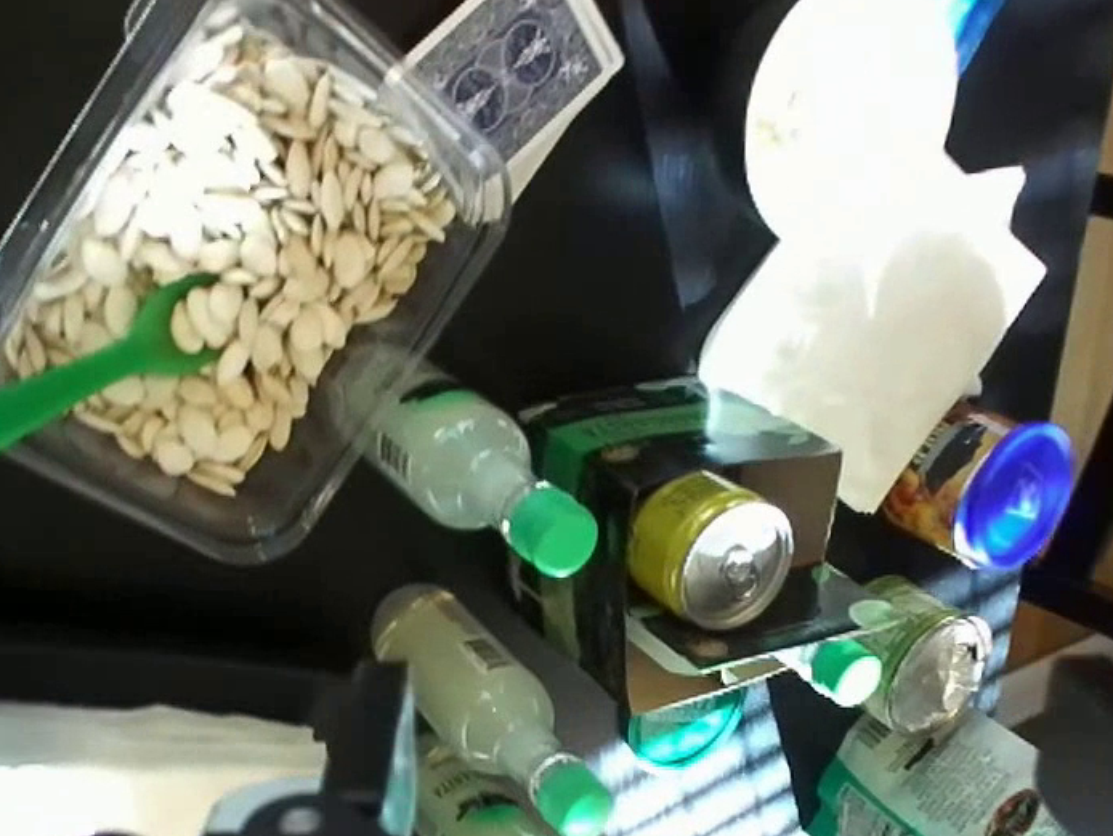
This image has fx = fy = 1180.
(1) For a two-finger grasp, how wide is the bottle near (480, 698)? No need to be exact. Tell me briefly.
Solution: To fit around the bottle near (480, 698), the fingers should spread 0.05 metres.
